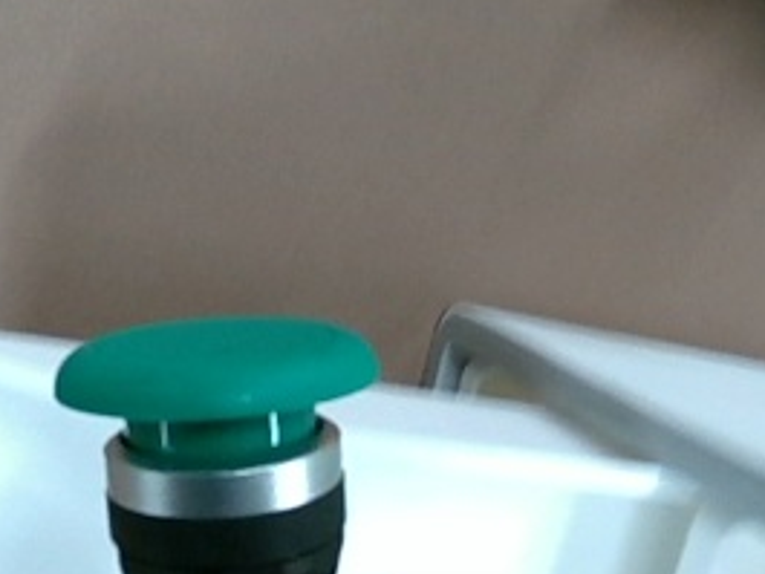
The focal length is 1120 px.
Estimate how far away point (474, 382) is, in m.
0.347
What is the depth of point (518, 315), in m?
0.377
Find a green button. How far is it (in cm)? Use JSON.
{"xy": [215, 390], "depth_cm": 12.9}
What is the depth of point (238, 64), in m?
0.330
